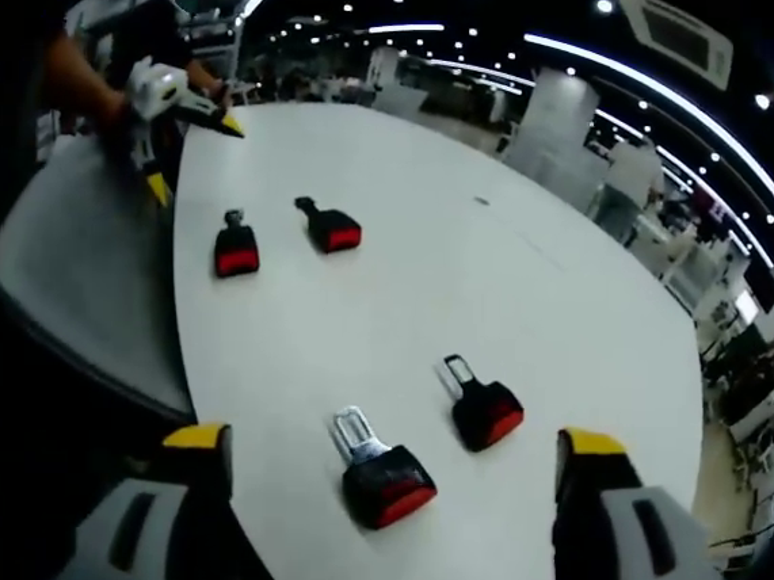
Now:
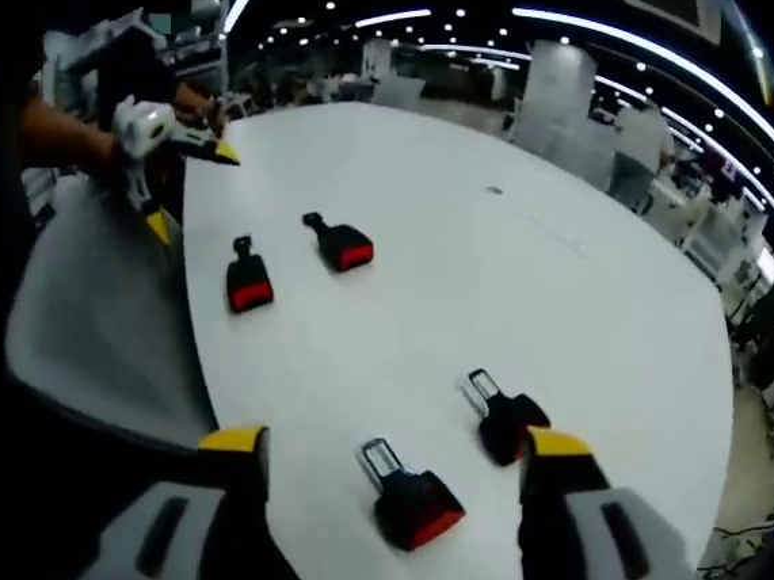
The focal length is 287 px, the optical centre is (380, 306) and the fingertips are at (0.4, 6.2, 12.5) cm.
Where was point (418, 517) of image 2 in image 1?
[387, 493]
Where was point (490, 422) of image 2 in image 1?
[463, 406]
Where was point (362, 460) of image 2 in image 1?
[332, 429]
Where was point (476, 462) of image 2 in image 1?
[448, 444]
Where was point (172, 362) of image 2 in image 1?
[149, 313]
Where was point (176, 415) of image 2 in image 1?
[146, 361]
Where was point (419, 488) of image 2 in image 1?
[390, 462]
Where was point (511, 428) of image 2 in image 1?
[485, 414]
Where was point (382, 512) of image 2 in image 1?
[350, 486]
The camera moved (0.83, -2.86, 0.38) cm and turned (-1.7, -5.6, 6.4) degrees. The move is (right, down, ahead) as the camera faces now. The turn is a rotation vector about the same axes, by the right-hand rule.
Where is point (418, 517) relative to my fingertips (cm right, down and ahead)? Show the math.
Same point in image 1: (387, 493)
Lens distortion: too large to triangulate
Depth by eye ≈ 14.2 cm
Right of the camera ≈ 2.3 cm
Down from the camera ≈ 13.1 cm
From the fingertips = (right, down, depth) - fingertips = (2.3, 13.1, 14.2) - (0.4, 6.2, 12.5) = (1.9, 6.9, 1.7) cm
Between the fingers? no
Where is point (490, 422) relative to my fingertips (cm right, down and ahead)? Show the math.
Same point in image 1: (463, 406)
Lens distortion: too large to triangulate
Depth by eye ≈ 19.9 cm
Right of the camera ≈ 8.5 cm
Down from the camera ≈ 9.0 cm
From the fingertips = (right, down, depth) - fingertips = (8.5, 9.0, 19.9) - (0.4, 6.2, 12.5) = (8.1, 2.8, 7.4) cm
Between the fingers? no
